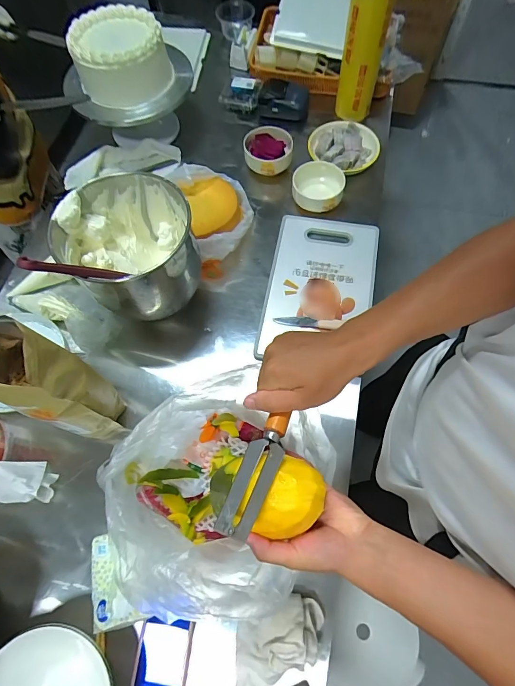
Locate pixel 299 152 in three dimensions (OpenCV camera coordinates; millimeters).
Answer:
(110, -493, 966)

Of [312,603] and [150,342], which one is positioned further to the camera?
[150,342]

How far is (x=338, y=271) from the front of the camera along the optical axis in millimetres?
801

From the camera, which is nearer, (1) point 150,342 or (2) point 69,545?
(2) point 69,545

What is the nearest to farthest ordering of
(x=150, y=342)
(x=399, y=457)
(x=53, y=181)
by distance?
(x=399, y=457) → (x=150, y=342) → (x=53, y=181)

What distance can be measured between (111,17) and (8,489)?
100.9cm

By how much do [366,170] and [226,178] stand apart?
0.355m

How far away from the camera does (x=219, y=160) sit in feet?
3.252

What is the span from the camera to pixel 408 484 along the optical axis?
18.42 inches

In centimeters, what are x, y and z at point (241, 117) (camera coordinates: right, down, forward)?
(-4.2, -62.6, 104.8)

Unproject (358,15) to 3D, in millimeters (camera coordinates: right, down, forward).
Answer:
(220, -707, 820)

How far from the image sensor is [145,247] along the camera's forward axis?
2.536 ft

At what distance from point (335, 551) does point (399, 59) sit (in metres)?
1.143

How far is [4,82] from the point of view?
1032 millimetres

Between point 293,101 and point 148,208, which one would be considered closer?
point 148,208

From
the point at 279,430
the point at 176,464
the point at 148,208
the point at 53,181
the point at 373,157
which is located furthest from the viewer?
the point at 53,181

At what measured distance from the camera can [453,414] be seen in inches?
14.79

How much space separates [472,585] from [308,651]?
316mm

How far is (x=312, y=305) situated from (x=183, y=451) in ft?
1.320

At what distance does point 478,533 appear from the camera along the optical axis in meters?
0.334

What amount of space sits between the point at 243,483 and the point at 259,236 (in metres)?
0.648

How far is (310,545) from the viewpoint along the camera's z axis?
34.4cm

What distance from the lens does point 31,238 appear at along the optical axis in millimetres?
1237
